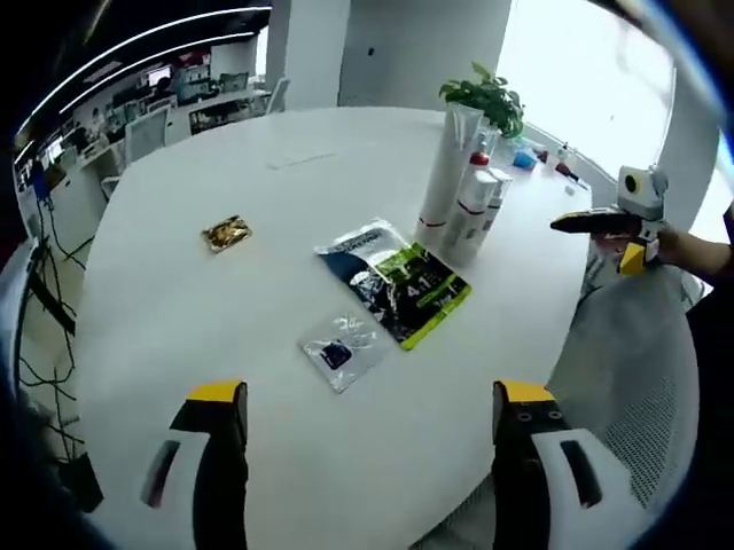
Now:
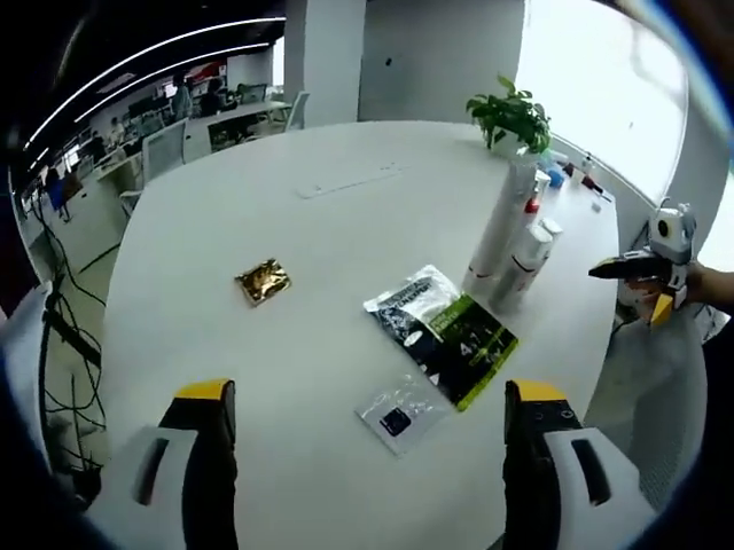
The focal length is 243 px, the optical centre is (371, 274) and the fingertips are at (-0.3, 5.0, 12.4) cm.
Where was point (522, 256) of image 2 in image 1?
[468, 199]
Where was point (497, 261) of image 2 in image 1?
[446, 211]
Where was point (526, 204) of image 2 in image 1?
[472, 155]
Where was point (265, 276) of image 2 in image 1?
[229, 229]
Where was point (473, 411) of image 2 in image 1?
[419, 351]
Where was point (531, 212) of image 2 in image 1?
[479, 164]
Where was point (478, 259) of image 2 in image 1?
[427, 209]
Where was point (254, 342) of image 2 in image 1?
[212, 284]
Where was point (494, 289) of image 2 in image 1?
[444, 236]
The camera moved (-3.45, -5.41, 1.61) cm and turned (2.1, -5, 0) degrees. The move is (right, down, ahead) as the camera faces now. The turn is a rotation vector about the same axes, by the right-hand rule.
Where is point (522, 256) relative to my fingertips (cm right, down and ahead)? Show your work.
Same point in image 1: (468, 199)
Lens distortion: too large to triangulate
Depth by eye ≈ 22.2 cm
Right of the camera ≈ 16.0 cm
Down from the camera ≈ -2.0 cm
From the fingertips = (right, down, depth) − fingertips = (16.0, -2.0, 22.2) − (-0.3, 5.0, 12.4) = (16.3, -7.0, 9.8) cm
Between the fingers? no
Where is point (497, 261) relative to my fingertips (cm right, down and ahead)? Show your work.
Same point in image 1: (446, 211)
Lens distortion: too large to triangulate
Depth by eye ≈ 26.1 cm
Right of the camera ≈ 14.9 cm
Down from the camera ≈ -1.6 cm
From the fingertips = (right, down, depth) − fingertips = (14.9, -1.6, 26.1) − (-0.3, 5.0, 12.4) = (15.2, -6.6, 13.7) cm
Between the fingers? no
